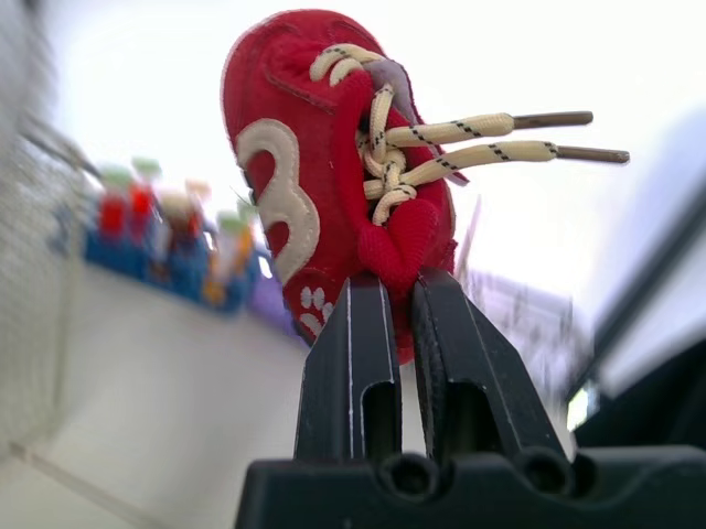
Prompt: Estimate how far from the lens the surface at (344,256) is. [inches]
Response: Approx. 4.1 inches

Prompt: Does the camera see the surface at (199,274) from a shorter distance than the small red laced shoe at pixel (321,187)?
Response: No

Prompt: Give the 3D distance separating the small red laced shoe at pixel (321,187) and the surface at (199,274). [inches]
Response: Approx. 16.9 inches

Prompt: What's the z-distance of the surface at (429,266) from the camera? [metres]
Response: Approx. 0.099 metres

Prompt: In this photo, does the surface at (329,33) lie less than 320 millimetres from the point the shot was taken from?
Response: Yes

